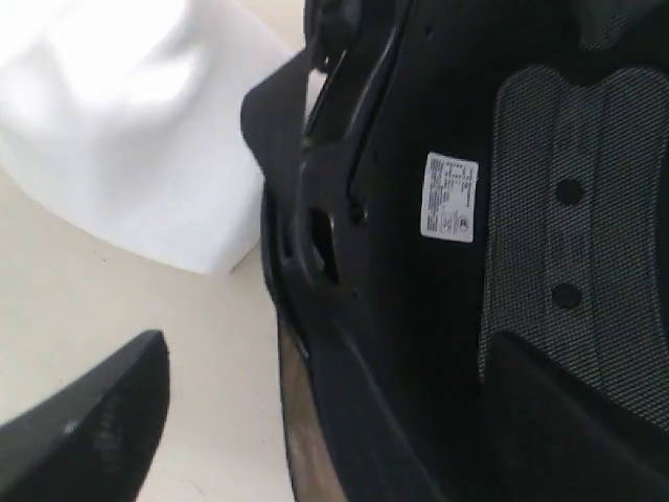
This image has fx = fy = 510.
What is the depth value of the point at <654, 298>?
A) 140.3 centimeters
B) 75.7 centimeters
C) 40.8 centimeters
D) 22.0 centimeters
D)
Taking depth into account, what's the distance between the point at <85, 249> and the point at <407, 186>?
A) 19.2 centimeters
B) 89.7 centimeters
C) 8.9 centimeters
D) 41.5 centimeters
A)
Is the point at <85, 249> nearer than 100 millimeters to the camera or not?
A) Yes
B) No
B)
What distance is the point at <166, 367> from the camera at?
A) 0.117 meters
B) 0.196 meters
A)
